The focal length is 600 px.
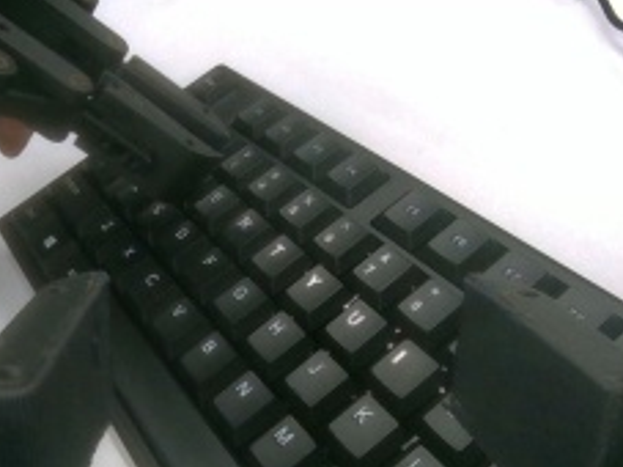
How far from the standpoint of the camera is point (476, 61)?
27.9 cm

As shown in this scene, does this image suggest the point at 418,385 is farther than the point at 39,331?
Yes

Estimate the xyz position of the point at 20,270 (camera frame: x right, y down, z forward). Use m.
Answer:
(-0.125, 0.016, 0.243)

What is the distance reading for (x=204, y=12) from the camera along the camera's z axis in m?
0.363

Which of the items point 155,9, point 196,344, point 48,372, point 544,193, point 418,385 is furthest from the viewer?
point 155,9

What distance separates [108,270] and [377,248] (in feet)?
0.314

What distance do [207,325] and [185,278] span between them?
0.077 feet

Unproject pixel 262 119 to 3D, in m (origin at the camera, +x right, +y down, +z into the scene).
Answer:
(-0.021, -0.046, 0.244)

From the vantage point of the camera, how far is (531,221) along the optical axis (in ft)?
0.709

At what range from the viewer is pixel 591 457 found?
7.3 cm

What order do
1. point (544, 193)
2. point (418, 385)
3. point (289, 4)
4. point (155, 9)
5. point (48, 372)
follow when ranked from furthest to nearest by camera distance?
1. point (155, 9)
2. point (289, 4)
3. point (544, 193)
4. point (418, 385)
5. point (48, 372)

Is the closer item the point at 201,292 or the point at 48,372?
the point at 48,372

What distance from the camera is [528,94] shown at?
0.850ft

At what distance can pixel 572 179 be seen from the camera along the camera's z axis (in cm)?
22.5

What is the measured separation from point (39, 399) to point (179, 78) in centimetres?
27.6

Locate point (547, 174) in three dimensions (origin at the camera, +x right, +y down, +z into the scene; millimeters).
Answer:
(83, -21, 228)

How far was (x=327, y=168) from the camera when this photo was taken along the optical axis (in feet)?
0.730

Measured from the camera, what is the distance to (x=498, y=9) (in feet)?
0.994

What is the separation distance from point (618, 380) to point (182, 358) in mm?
130

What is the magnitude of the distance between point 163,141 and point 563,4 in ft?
0.690

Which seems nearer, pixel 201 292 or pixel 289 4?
pixel 201 292

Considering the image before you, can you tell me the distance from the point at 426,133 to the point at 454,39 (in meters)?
0.065

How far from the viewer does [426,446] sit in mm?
152
